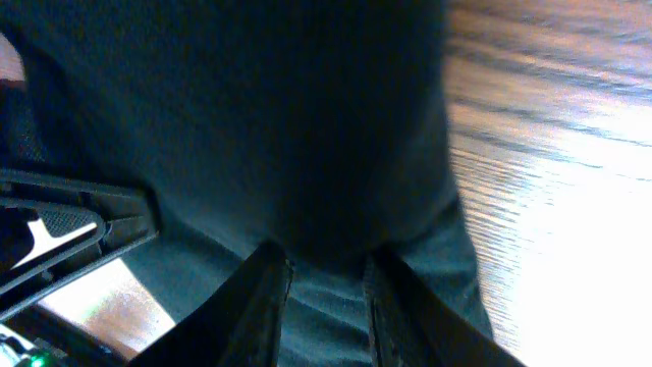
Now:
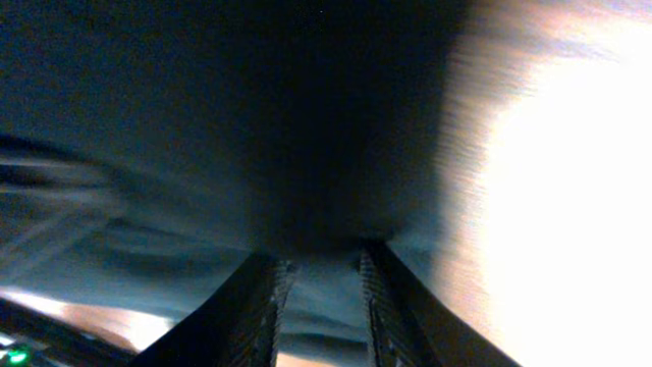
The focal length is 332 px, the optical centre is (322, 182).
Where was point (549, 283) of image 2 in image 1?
out of view
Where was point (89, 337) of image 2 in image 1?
[106, 350]
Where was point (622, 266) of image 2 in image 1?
out of view
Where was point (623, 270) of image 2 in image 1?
out of view
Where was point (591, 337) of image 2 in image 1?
out of view
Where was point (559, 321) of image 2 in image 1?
out of view
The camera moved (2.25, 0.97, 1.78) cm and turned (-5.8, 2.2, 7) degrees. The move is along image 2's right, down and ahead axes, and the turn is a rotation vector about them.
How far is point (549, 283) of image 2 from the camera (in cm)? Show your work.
Same point in image 1: out of view, so can't triangulate
Depth ≈ 10.9 cm
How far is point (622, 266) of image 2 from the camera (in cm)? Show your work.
Same point in image 1: out of view, so can't triangulate
Depth ≈ 9.7 cm
